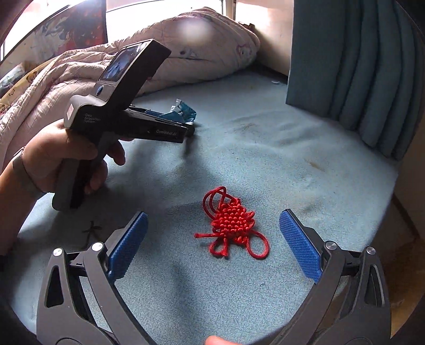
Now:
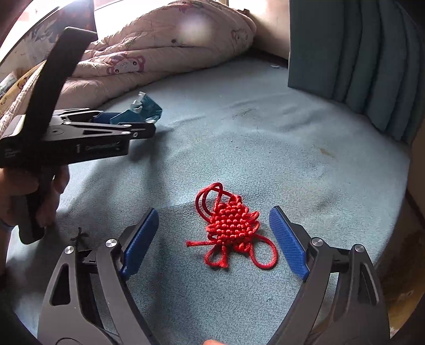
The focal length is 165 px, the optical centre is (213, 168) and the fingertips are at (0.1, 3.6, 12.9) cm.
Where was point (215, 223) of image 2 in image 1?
[219, 219]
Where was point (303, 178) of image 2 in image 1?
[293, 187]
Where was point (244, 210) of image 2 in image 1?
[243, 210]
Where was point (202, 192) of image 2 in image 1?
[208, 194]
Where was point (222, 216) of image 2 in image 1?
[225, 214]
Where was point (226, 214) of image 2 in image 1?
[228, 213]
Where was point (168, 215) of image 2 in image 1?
[178, 212]
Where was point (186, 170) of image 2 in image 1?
[193, 176]
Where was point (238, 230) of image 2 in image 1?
[237, 225]
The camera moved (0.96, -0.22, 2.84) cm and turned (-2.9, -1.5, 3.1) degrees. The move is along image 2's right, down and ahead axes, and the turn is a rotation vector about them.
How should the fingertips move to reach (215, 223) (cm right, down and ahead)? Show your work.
In image 1: (219, 219)
Lens distortion: small
With the camera's turn undone = (219, 219) rotated by (2.9, 1.5, -3.1) degrees = (226, 210)
Shift in y = 210 - 223 = -13 px
Pixels from centre = 210 - 168 = 42 px
Depth = (focal length × move down - pixels from centre × move ahead) / shift = (165 × (-0.22) - 42 × 2.84) / (-13) = (-36.3 - 119.28) / (-13) = -155.58 / (-13) = 12.0 cm
Right of the camera = (x - centre x) × depth / focal length = (215 - 213) × 12.0 / 165 = 0.1 cm
Down from the camera = (y - centre y) × depth / focal length = (223 - 168) × 12.0 / 165 = 4.0 cm
From the fingertips = (right, down, depth) - fingertips = (0.1, 4.0, 12.0) - (0.1, 3.6, 12.9) = (0.0, 0.4, -0.9) cm
Would closing now pinch that exact spot? yes
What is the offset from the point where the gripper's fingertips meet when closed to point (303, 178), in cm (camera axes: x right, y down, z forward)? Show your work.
In image 1: (293, 187)
Lens distortion: too large to triangulate
Depth by eye ≈ 14.6 cm
Right of the camera ≈ 9.0 cm
Down from the camera ≈ 1.0 cm
From the fingertips = (right, down, depth) - fingertips = (9.0, 1.0, 14.6) - (0.1, 3.6, 12.9) = (8.9, -2.6, 1.7) cm
Would closing now pinch that exact spot? no
